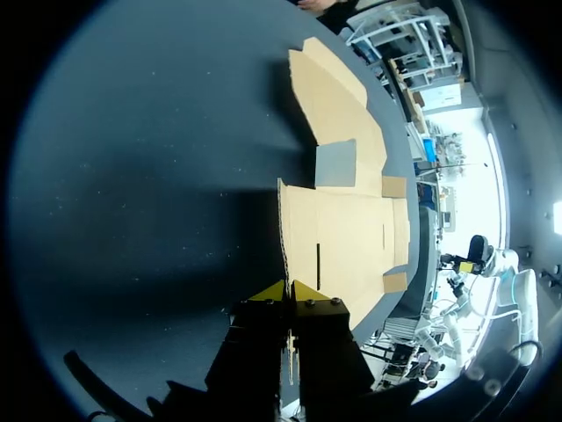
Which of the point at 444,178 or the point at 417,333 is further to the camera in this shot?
the point at 444,178

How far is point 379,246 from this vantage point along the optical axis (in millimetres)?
261

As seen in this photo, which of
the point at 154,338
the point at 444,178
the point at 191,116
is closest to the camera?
the point at 154,338

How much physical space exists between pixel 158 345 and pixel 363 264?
232 millimetres

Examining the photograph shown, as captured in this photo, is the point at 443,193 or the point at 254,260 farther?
the point at 443,193

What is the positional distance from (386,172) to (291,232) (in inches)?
11.63

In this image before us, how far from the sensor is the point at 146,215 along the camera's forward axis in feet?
0.27

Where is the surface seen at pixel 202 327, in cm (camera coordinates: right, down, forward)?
(-5.7, 7.3, 9.7)

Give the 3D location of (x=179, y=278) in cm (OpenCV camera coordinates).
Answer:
(-6.5, 3.6, 9.3)

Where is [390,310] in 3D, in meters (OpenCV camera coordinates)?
(0.237, 0.218, 0.346)

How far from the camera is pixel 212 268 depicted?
0.11 meters

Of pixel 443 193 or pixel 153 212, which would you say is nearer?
pixel 153 212

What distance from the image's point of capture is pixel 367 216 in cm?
23.3

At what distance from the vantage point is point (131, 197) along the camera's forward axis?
0.08 meters

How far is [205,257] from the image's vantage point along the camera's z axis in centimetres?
10.6

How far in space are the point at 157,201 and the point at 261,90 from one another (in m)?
0.13

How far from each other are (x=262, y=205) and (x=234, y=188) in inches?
1.02

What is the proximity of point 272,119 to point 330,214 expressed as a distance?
4.06 inches

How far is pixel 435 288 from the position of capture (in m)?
2.81

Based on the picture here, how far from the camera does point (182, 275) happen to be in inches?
3.71

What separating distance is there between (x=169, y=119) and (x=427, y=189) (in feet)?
14.38

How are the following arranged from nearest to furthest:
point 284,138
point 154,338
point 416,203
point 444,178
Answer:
point 154,338 < point 284,138 < point 416,203 < point 444,178

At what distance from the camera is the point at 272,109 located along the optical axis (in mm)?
146
